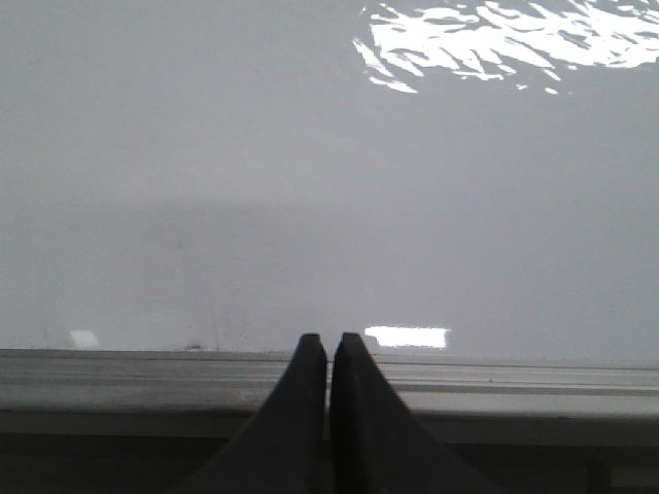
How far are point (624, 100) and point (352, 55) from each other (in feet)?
0.332

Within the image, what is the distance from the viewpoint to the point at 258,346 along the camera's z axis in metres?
0.187

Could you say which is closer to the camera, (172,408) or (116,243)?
(172,408)

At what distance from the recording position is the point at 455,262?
186mm

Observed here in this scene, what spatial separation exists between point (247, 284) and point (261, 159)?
0.048 m

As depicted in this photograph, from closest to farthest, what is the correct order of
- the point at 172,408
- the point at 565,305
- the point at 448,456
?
the point at 448,456 < the point at 172,408 < the point at 565,305

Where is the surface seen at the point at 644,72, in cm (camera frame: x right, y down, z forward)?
(11.5, -5.7, 18.8)

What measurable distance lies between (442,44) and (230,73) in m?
0.082

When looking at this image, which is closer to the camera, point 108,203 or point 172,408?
point 172,408

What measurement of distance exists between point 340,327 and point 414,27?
0.118 metres

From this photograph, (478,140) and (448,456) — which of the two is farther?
(478,140)

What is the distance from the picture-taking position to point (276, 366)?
171mm

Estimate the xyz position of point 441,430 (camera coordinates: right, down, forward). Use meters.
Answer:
(0.039, 0.071, 0.178)

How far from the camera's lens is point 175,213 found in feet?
0.631

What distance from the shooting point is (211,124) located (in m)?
0.195

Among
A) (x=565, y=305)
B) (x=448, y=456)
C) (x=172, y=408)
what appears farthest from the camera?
(x=565, y=305)

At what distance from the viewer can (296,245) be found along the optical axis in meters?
0.190

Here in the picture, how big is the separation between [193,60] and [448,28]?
9.9 cm

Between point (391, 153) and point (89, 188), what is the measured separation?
0.115 m

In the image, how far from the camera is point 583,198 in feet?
0.609

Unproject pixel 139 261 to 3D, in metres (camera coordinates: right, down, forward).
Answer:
(-0.072, 0.013, 0.191)

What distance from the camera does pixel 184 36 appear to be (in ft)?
0.650

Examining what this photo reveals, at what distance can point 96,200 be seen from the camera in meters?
0.194
